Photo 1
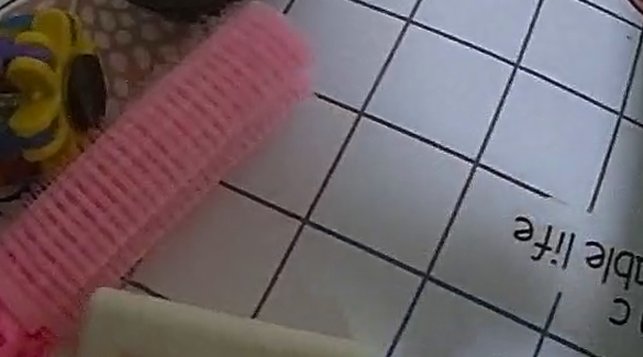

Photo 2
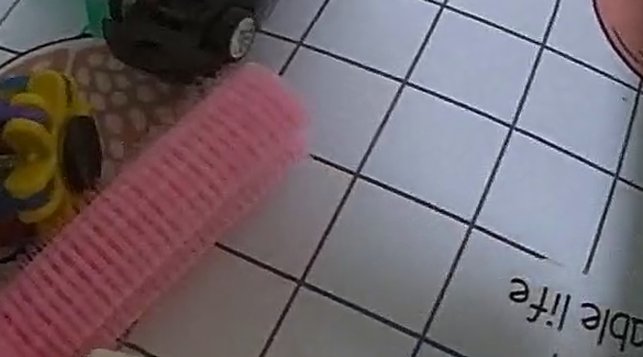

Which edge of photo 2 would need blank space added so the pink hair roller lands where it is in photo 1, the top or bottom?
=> Bottom.
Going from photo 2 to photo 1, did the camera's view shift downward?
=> Yes.
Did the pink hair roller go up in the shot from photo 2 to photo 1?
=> Yes.
